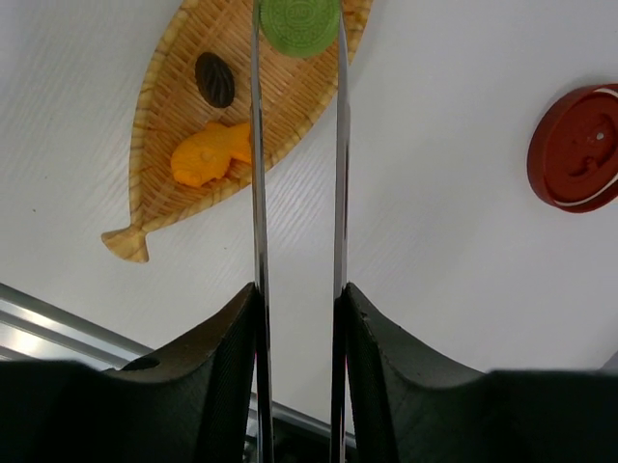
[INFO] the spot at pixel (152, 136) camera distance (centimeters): 24.4
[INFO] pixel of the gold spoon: gold spoon not visible
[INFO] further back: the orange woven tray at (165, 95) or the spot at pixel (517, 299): spot at pixel (517, 299)
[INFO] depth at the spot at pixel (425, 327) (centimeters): 39.7
